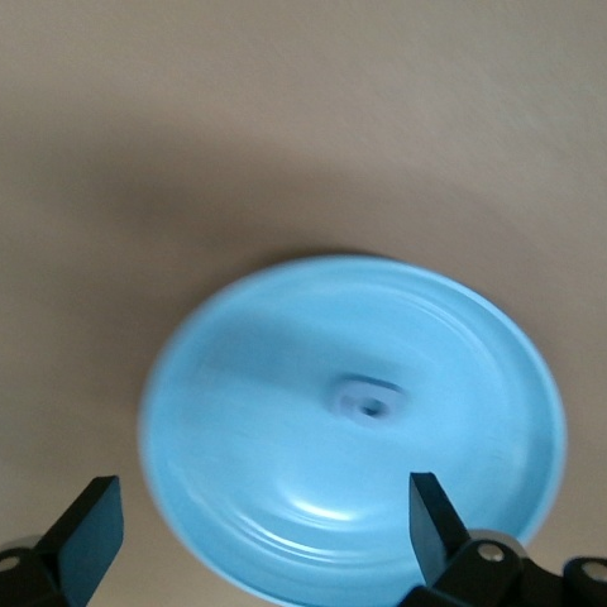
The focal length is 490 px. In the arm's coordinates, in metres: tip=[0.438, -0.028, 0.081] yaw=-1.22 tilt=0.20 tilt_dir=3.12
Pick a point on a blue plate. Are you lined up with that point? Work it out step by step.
Blue plate: pixel (329, 378)
Where the gripper would land: (286, 375)
Gap right in the image ≈ 0.022 m
Gap up in the image ≈ -0.002 m
Image right, in the arm's axes = (cos(yaw), sin(yaw)) = (cos(-1.22), sin(-1.22)) = (0.344, -0.939)
Image up, in the arm's axes = (-sin(yaw), cos(yaw)) = (0.939, 0.344)
Move = gap right × image right + gap up × image up = 0.022 × (0.344, -0.939) + (-0.002) × (0.939, 0.344) = (0.006, -0.021) m
New position = tip + move = (0.438, -0.028) + (0.006, -0.021) = (0.444, -0.049) m
Distance to move = √(0.006² + (-0.021)²) = 0.022 m
Lined up (within 0.02 m)? 0.022 ≥ 0.02, so no
